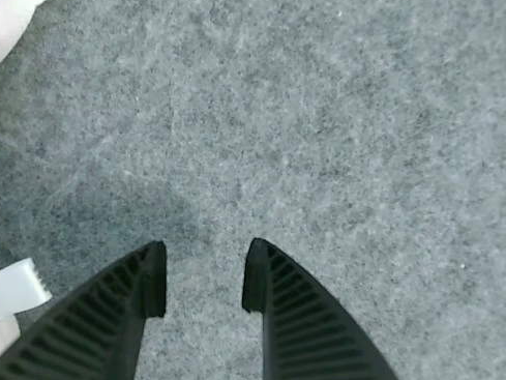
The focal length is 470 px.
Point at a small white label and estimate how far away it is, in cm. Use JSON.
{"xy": [8, 290], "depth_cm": 13.0}
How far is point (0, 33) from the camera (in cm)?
15.3
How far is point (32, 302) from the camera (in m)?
0.130
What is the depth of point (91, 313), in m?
0.098
